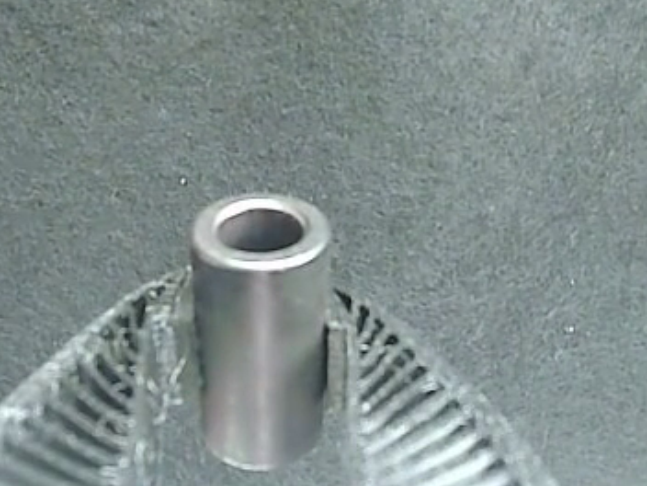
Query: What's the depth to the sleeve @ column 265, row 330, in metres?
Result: 0.114 metres
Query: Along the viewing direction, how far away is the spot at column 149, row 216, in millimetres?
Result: 204 millimetres
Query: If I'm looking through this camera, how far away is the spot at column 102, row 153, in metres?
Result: 0.200 metres
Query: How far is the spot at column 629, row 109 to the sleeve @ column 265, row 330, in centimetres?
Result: 15.5 centimetres
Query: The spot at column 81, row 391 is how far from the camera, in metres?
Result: 0.100 metres
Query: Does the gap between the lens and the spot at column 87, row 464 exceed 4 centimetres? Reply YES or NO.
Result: YES
